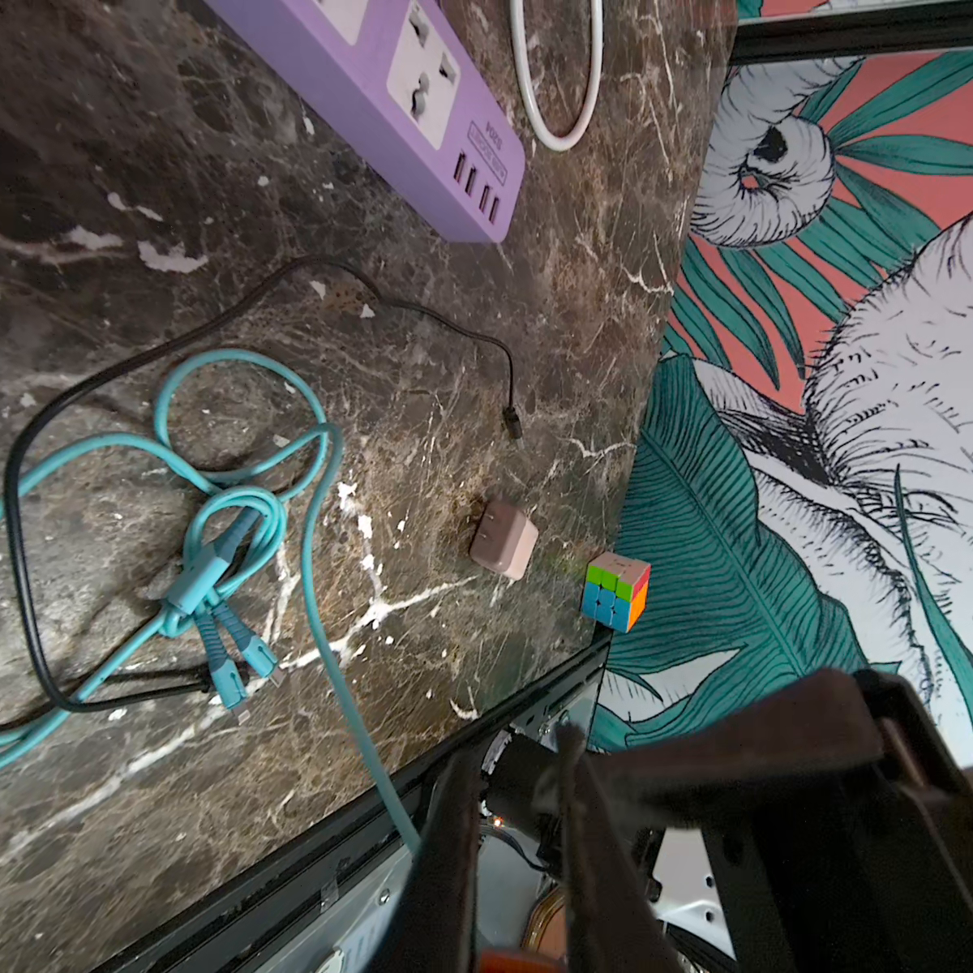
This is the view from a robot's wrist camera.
my fingertips and the purple power strip @ (481, 180): how far apart? A rough figure will do. Use a full sentence.
The straight-line distance between the gripper tips and the purple power strip @ (481, 180) is 23 cm.
